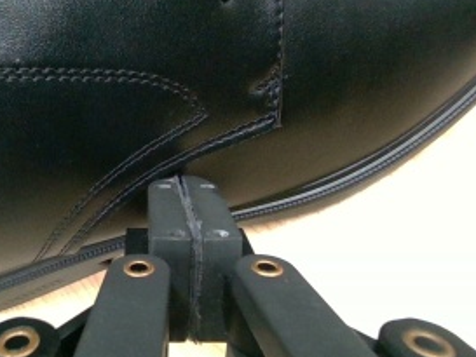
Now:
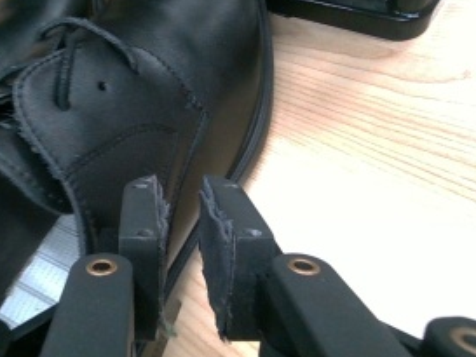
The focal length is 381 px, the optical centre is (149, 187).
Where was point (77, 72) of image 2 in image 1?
out of view
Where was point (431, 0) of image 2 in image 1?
out of view
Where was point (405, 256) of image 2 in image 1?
out of view
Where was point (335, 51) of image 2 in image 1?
out of view
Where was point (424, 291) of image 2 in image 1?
out of view
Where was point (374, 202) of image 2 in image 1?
out of view
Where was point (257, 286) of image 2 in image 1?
on the gripper
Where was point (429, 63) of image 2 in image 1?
out of view
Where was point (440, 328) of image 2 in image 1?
on the gripper
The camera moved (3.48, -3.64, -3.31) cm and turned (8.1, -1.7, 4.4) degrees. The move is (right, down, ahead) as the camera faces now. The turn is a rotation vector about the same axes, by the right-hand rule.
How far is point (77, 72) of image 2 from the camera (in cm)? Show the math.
Match in image 1: out of view, so can't triangulate
Depth by eye ≈ 9.8 cm
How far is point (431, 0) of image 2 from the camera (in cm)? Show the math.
Match in image 1: out of view, so can't triangulate
Depth by eye ≈ 18.1 cm
